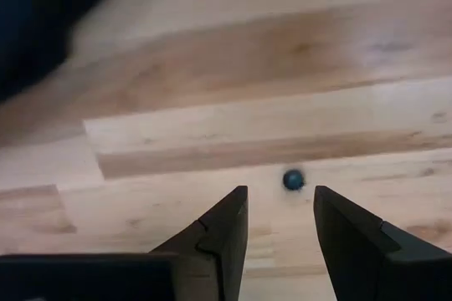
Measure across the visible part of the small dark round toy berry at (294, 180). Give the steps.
Real span ≈ 1.3 cm
Opposite edges: (283, 180), (304, 180)
Span in the image = 304 - 283 = 21 px
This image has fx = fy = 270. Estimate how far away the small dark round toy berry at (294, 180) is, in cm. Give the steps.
Depth = focal length * real span / span in the image = 270 * 1.3 / 21 = 16.7 cm
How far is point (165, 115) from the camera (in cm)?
17.1
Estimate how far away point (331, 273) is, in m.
0.089
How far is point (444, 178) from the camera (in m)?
0.174
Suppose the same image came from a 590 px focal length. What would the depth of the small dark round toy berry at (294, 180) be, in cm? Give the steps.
Depth = focal length * real span / span in the image = 590 * 1.3 / 21 = 36.5 cm
